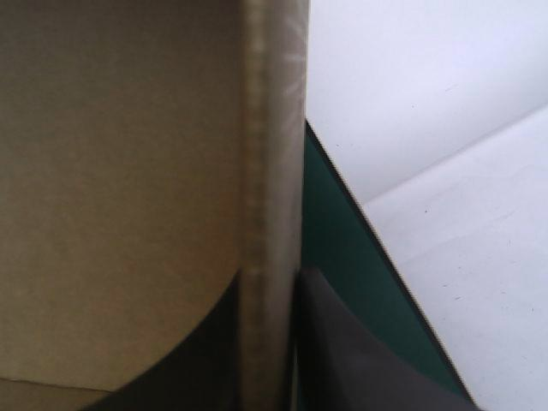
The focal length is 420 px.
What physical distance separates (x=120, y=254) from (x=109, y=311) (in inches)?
1.06

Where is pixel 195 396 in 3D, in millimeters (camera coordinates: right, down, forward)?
(-11, 31, 62)

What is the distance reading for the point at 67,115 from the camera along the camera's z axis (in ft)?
0.515

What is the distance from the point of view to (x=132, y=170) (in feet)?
0.520

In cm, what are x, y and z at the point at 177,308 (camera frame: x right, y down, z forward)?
(-3.8, 4.9, 17.0)

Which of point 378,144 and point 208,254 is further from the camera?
point 378,144

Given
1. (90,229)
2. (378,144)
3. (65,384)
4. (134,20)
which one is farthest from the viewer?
(378,144)

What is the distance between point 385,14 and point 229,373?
208 mm

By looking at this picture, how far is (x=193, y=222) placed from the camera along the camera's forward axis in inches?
6.32

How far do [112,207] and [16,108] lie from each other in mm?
50

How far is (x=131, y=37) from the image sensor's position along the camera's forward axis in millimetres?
147

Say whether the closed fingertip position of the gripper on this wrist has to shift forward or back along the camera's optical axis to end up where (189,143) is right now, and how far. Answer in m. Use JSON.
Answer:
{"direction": "forward", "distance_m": 0.031}

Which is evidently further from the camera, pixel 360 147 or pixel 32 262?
pixel 360 147

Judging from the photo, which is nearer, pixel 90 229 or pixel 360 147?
pixel 90 229

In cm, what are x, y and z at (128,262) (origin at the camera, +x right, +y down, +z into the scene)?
(-5.7, 3.1, 16.9)

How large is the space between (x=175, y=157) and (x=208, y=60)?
1.44 inches

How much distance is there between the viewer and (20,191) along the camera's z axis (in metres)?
0.168

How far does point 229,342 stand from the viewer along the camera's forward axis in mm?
80

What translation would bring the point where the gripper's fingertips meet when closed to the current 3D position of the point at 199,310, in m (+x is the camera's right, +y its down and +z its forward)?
(-0.030, 0.017, 0.046)

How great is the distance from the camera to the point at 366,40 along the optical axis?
228 millimetres

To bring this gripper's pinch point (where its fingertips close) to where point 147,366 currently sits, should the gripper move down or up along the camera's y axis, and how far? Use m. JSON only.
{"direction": "down", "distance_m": 0.044}

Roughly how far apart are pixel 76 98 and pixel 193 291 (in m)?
0.084

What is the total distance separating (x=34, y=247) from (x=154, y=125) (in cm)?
7.5

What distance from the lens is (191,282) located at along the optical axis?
166 millimetres

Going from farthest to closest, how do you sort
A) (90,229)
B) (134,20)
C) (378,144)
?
(378,144) > (90,229) > (134,20)

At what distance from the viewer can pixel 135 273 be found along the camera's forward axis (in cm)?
16.9

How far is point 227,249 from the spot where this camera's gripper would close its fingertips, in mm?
45
